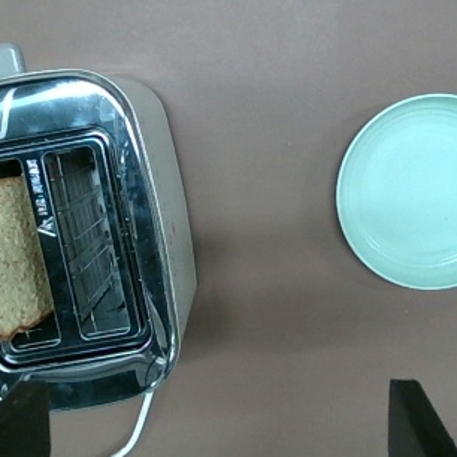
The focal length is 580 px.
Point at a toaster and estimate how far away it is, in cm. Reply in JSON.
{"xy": [88, 141], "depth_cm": 40.2}
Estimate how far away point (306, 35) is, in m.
0.58
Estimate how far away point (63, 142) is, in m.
0.40
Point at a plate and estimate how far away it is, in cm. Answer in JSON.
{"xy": [436, 185], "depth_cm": 59.4}
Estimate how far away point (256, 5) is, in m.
0.57
